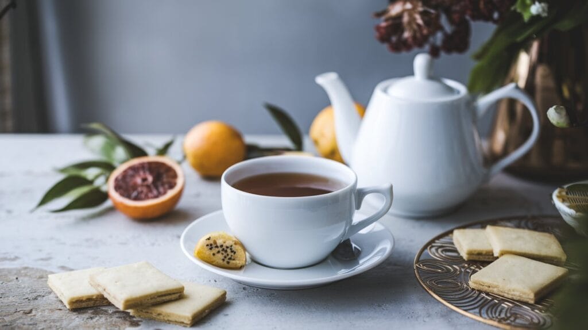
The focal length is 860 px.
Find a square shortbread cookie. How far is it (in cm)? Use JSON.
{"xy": [518, 277], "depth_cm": 60.2}
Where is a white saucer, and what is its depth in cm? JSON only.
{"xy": [293, 277], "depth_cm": 61.9}
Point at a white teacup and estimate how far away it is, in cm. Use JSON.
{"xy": [295, 214], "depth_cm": 60.4}
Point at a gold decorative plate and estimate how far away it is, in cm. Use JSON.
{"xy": [459, 272], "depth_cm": 63.5}
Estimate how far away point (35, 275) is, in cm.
65.0
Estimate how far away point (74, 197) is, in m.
0.780
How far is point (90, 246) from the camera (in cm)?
70.7
